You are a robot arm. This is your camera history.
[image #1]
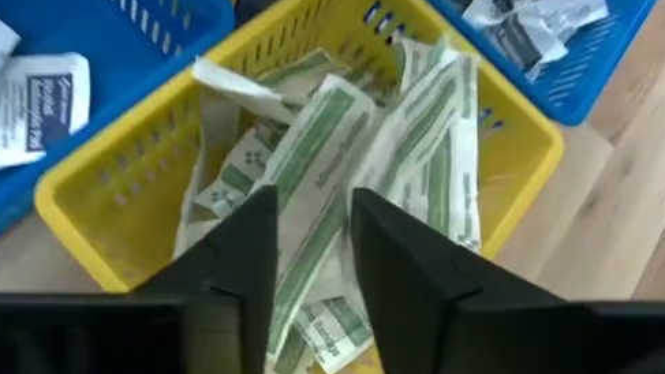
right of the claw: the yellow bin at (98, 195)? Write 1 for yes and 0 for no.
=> 0
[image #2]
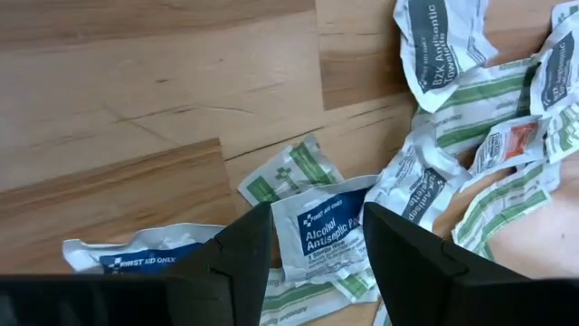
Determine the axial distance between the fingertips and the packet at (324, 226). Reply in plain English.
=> Approximately 0.011 meters.
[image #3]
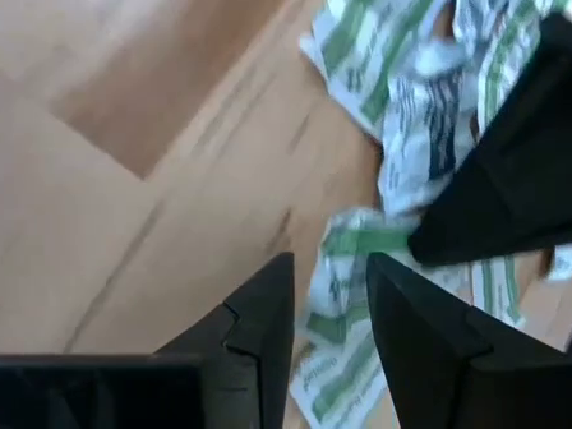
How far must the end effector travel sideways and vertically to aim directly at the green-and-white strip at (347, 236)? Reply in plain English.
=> Just 0.006 meters right and 0.005 meters up.
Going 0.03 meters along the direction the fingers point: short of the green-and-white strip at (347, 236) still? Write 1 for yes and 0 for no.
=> 0
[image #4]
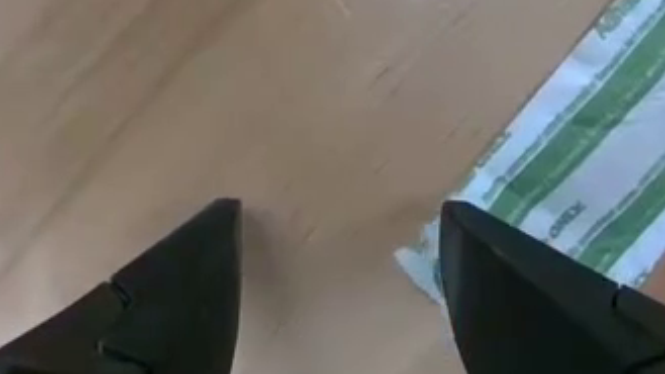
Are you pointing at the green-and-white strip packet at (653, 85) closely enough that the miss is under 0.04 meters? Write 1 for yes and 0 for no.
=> 0
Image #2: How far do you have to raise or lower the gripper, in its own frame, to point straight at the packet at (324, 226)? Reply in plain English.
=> The packet at (324, 226) is 0.011 meters down.
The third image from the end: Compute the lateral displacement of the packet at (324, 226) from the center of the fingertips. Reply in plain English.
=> 0.004 meters right to line up with the packet at (324, 226).
